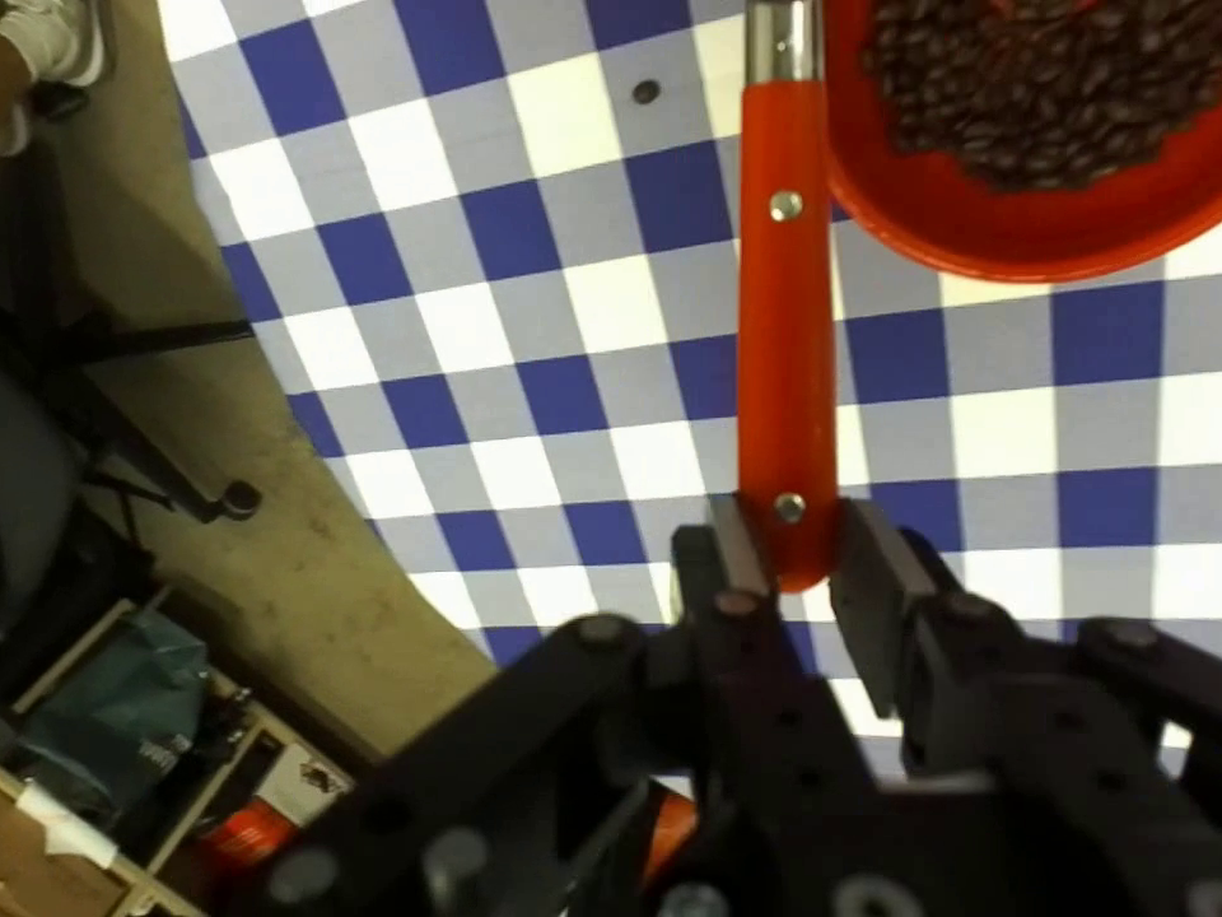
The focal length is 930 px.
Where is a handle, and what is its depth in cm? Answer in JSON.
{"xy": [786, 320], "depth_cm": 16.5}
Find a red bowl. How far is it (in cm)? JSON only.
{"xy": [1034, 237], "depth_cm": 33.5}
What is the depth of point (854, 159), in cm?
33.7
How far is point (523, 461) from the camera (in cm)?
50.2
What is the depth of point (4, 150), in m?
1.29
